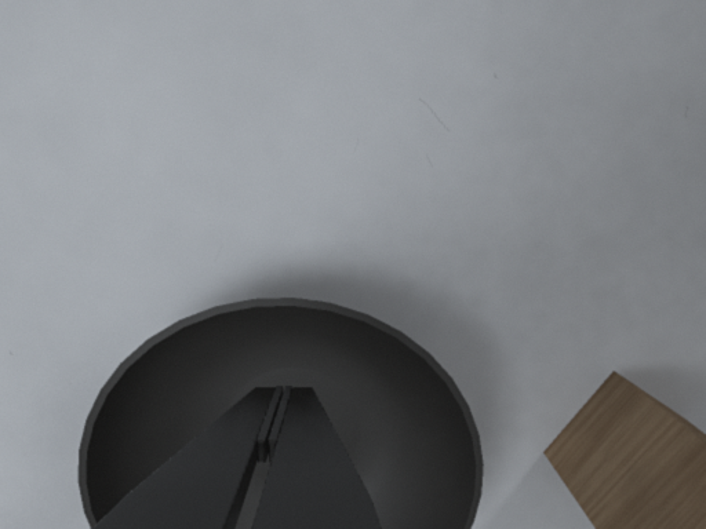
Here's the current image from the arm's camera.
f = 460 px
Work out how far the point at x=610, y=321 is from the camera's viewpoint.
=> 0.219 m
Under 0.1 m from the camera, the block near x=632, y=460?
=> no
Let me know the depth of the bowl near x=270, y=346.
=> 0.209 m
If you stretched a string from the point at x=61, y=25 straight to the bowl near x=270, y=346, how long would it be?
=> 0.152 m
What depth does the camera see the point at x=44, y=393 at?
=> 0.216 m
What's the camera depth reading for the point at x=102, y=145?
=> 0.190 m
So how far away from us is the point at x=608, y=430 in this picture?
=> 0.209 m
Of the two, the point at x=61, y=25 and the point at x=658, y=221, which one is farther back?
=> the point at x=658, y=221
